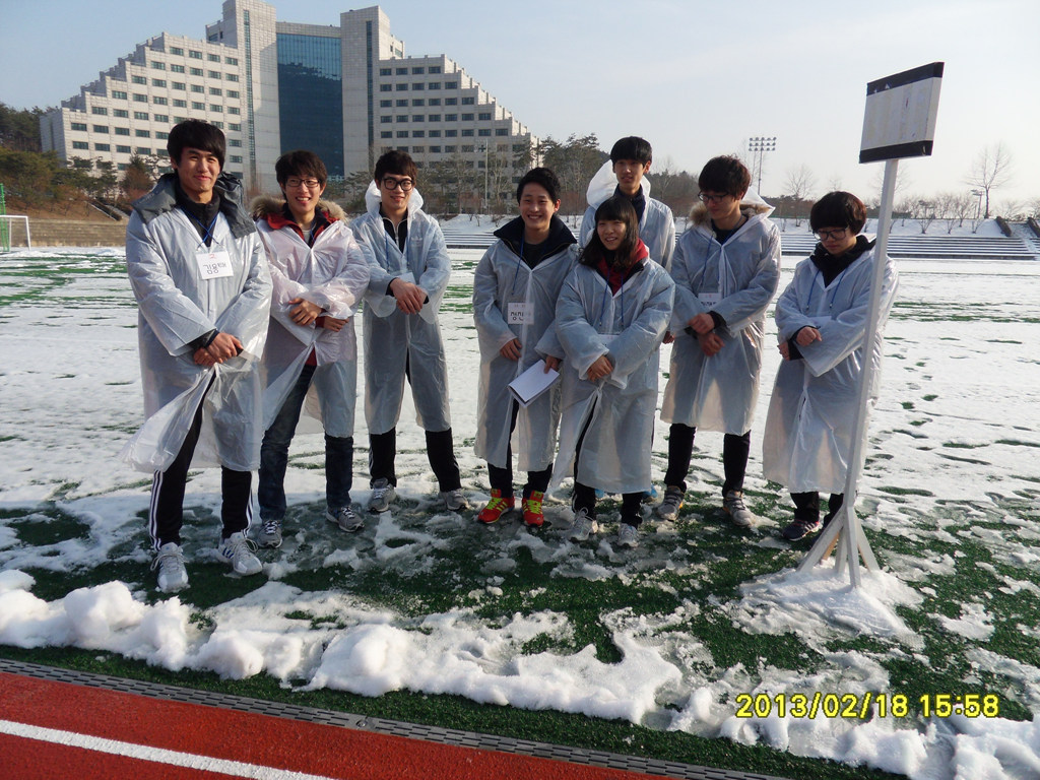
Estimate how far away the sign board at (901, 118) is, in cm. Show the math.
Opposite edges: (904, 70), (904, 159)
True size ~ 32.6 cm
Apparent size = 159 - 70 = 89 px
Focal length ~ 720 px
Distance = focal length * true size / apparent size = 720 * 32.6 / 89 = 263.7 cm
